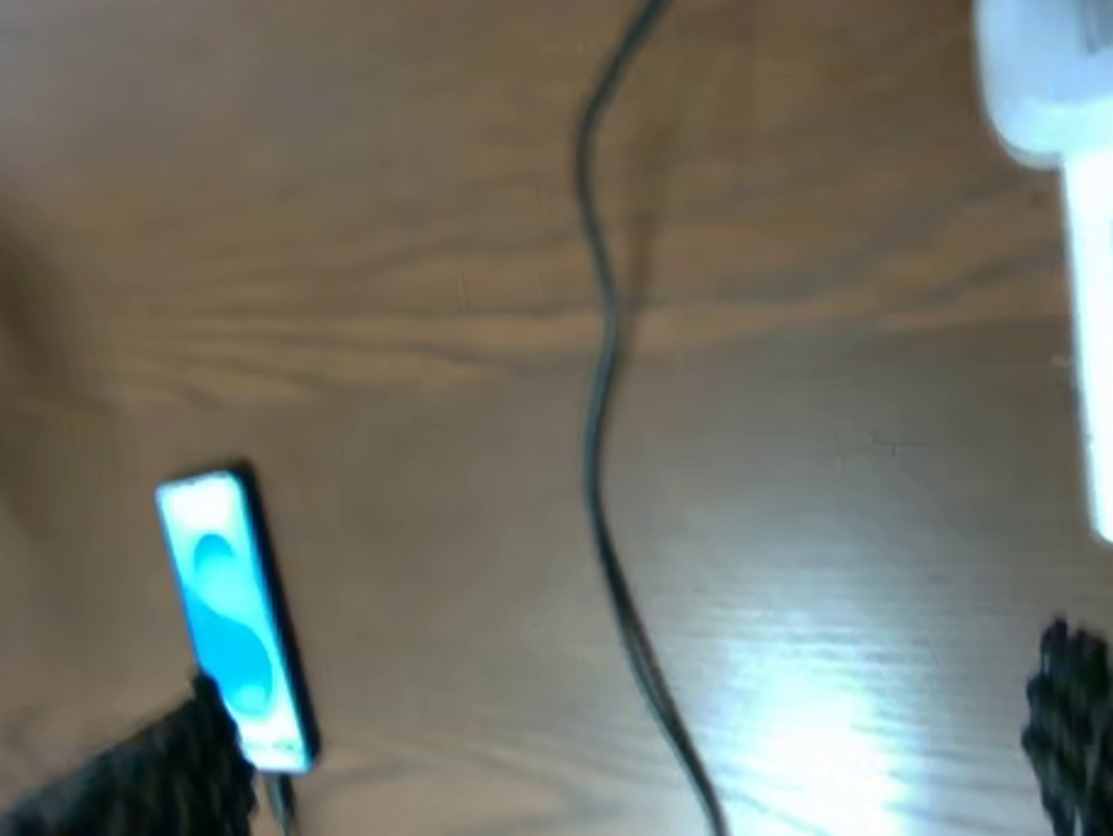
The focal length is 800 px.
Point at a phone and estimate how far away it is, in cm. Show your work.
Position in the image: (209, 501)
Edge pixels: (200, 471), (273, 771)
Span in pixels = sqrt((273 - 200)^2 + (771 - 471)^2) = 309 px
True span: about 16.2 cm
Depth = focal length * true span / span in pixels = 800 * 16.2 / 309 = 41.9 cm
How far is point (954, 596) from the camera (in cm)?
25.1
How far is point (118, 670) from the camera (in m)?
0.48
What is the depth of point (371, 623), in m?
0.38
